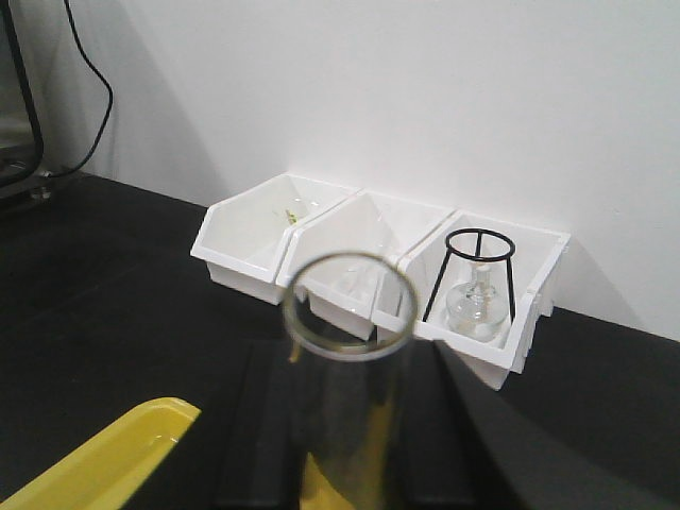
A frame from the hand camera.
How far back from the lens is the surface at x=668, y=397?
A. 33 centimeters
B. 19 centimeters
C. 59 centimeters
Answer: C
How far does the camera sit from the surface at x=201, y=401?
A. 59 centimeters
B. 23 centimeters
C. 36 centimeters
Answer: A
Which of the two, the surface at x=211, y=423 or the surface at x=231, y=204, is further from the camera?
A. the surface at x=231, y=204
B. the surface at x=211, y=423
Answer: A
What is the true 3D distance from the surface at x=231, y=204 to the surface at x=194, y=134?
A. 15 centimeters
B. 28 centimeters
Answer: B
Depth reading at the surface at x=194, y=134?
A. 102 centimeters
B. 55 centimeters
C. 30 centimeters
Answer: A
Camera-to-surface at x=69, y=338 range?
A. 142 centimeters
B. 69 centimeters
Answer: B
